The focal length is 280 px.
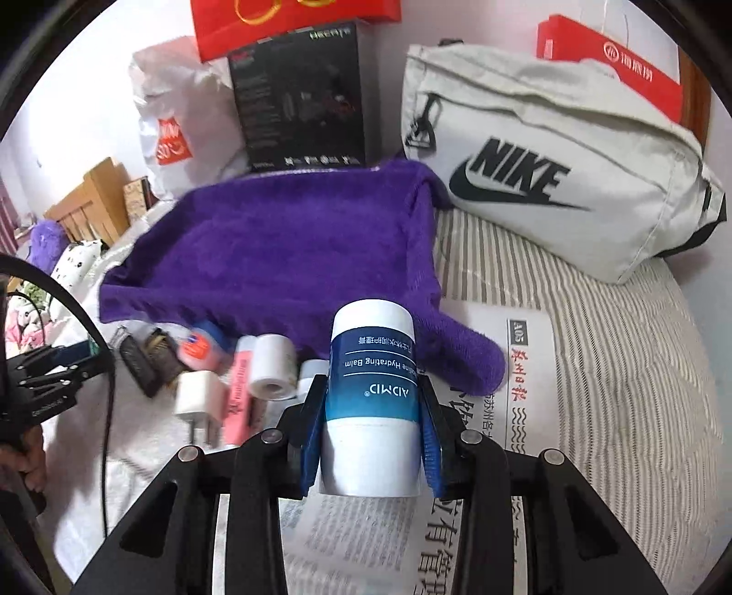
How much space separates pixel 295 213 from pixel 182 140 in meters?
0.255

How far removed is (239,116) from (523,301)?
0.475 metres

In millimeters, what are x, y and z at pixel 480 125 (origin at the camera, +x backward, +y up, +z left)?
(-211, 177, -103)

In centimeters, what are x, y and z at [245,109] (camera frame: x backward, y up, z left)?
(-32.8, 31.8, 19.9)

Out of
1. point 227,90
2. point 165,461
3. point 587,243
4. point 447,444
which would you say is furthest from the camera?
point 227,90

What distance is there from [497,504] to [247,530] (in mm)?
56

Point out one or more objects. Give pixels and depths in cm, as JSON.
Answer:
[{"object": "white-and-blue cylindrical balm bottle", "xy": [373, 389], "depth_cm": 9.2}]

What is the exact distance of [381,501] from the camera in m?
0.119

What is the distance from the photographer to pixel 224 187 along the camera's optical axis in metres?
0.318

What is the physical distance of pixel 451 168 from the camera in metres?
0.254

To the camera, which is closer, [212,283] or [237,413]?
[237,413]

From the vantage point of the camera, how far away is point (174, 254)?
10.77 inches

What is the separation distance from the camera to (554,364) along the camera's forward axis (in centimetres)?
15.4

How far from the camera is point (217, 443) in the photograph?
0.463 ft

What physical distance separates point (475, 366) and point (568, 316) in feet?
0.378

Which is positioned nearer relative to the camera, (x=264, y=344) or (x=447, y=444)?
(x=447, y=444)

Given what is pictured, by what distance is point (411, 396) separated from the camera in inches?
3.80

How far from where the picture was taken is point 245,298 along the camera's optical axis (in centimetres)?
16.7
